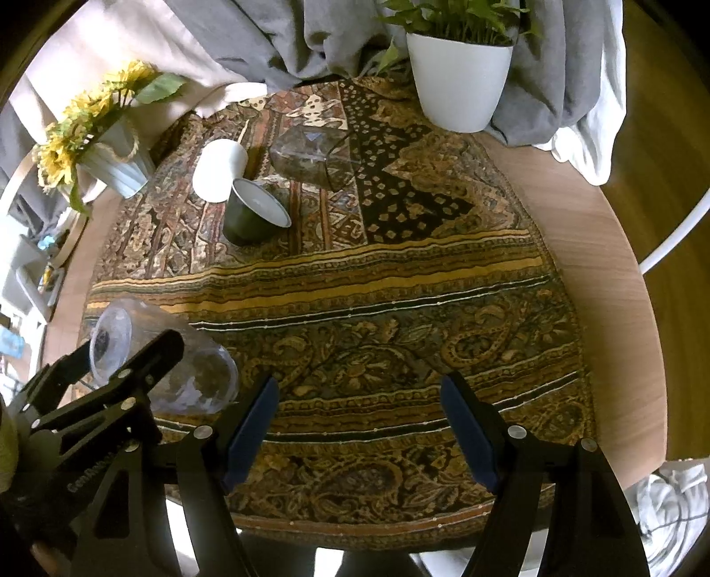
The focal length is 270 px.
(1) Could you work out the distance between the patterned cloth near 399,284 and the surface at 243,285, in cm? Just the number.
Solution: 15.1
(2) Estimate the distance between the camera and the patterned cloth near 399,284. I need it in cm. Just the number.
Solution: 23.6
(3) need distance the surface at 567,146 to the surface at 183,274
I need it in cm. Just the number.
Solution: 56.6
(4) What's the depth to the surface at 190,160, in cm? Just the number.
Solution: 38.2
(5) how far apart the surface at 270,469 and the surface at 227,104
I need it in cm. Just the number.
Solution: 62.5
